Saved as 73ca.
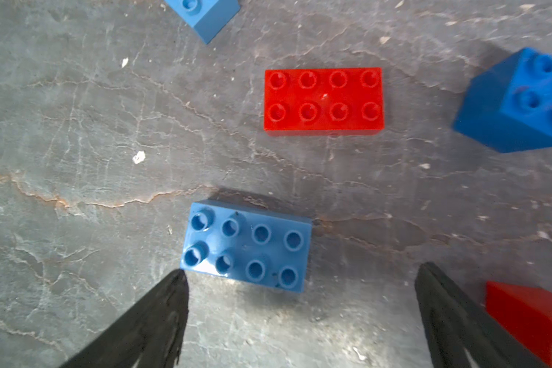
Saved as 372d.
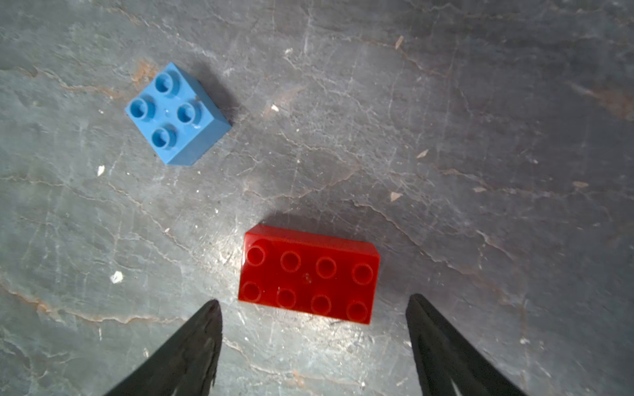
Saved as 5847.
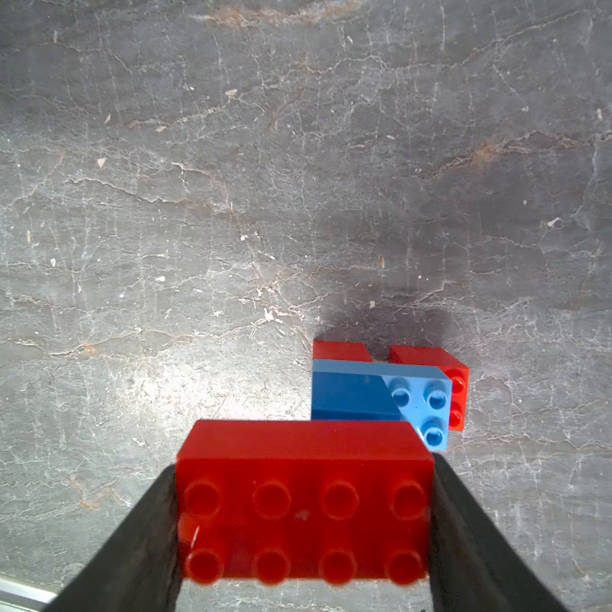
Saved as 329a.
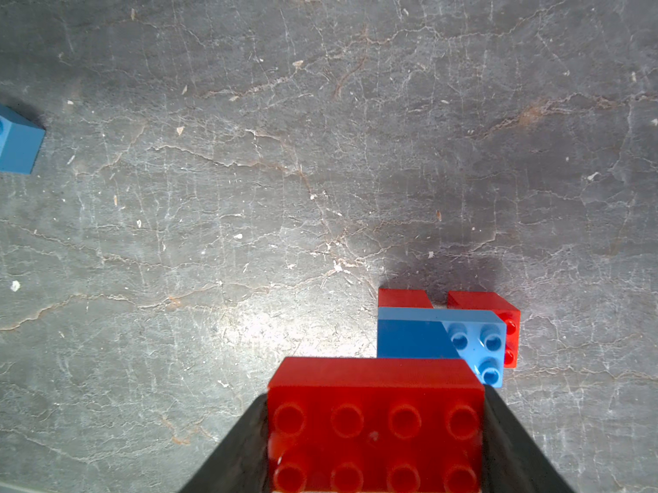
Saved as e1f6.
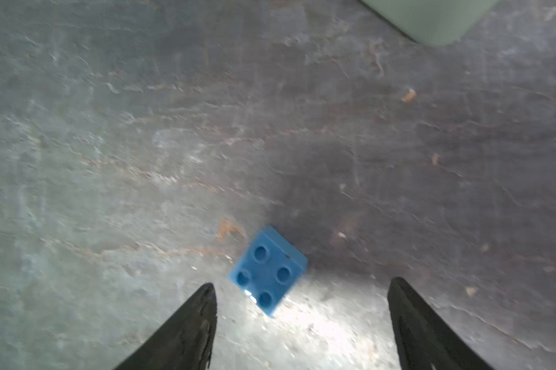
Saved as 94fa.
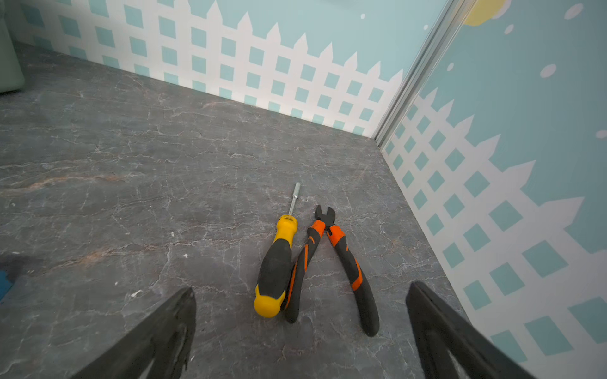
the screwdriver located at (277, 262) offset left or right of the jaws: 1 inch left
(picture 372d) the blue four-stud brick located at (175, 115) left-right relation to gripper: left
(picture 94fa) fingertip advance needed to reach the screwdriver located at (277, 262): 4 inches
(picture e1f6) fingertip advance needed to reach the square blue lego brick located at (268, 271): 1 inch
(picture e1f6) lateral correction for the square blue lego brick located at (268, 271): left
